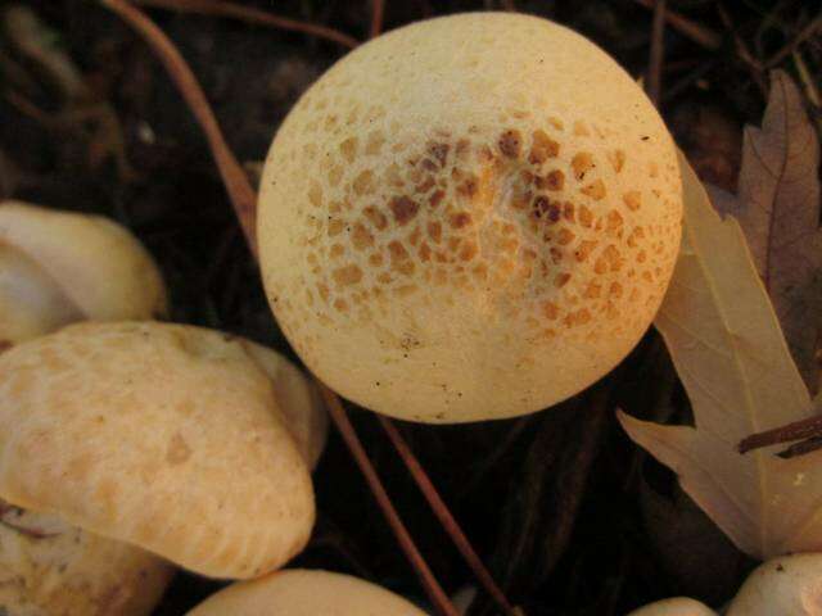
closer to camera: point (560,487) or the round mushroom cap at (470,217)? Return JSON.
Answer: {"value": "round mushroom cap at (470,217)"}
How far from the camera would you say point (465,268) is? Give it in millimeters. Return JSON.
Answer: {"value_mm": 116}
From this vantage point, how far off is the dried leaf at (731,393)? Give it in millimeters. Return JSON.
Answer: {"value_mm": 128}
